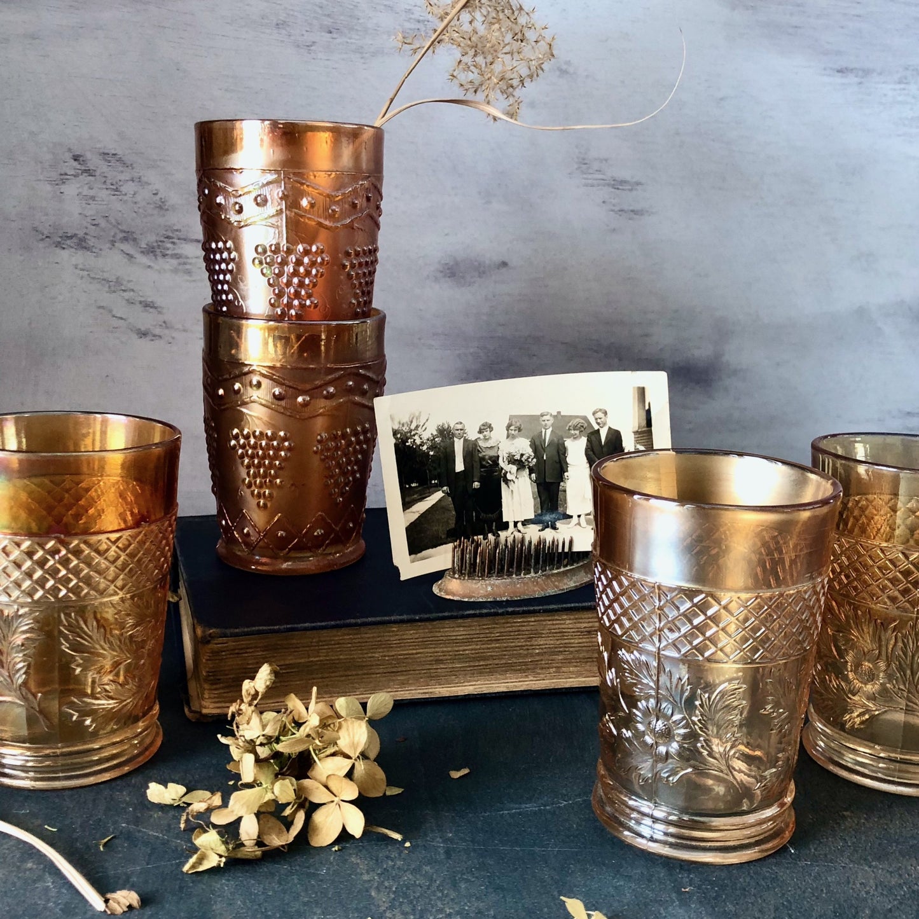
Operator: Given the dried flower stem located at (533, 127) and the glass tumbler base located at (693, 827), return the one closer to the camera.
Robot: the glass tumbler base
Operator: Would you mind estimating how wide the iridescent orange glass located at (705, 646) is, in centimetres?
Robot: roughly 5.9 cm
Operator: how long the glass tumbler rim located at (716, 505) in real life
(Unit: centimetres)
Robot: roughly 6.8 cm
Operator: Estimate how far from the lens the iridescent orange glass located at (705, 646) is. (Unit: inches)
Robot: roughly 17.5 in
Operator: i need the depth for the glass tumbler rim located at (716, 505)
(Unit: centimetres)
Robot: roughly 43.4 cm
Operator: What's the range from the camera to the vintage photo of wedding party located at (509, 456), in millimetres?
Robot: roughly 578 mm
